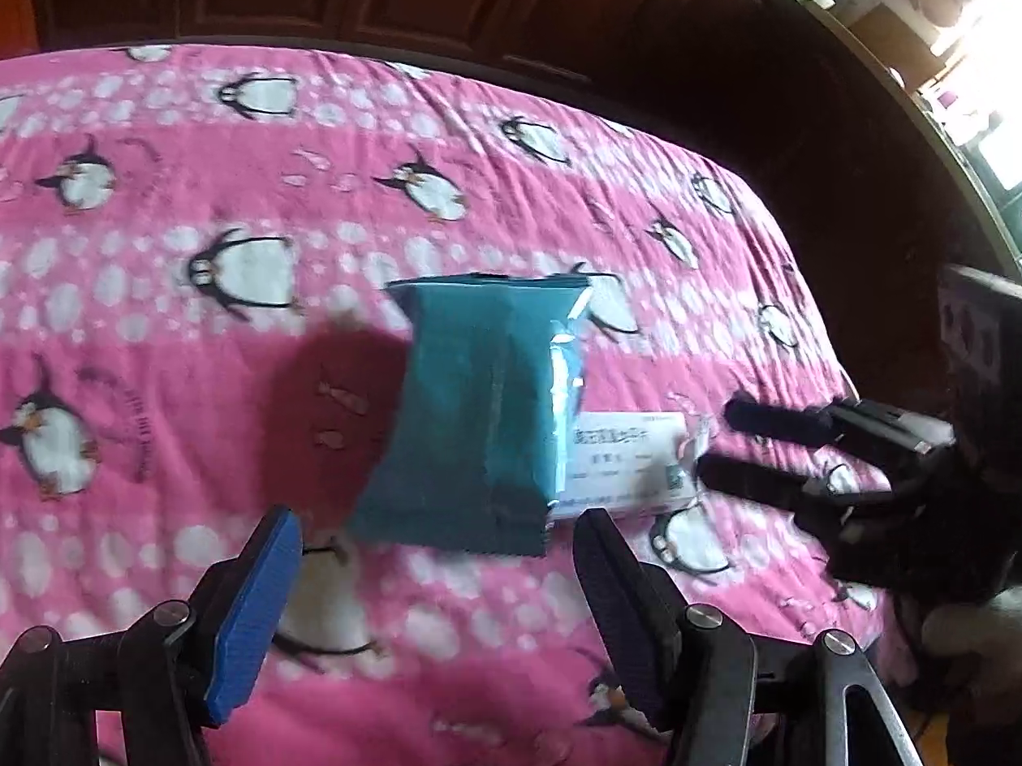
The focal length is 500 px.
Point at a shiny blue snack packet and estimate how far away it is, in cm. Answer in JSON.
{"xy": [472, 468], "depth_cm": 16.2}
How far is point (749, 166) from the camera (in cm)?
121.6
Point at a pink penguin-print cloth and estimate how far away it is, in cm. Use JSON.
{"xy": [93, 314], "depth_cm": 17.8}
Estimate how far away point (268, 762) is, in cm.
11.5
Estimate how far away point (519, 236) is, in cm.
27.4
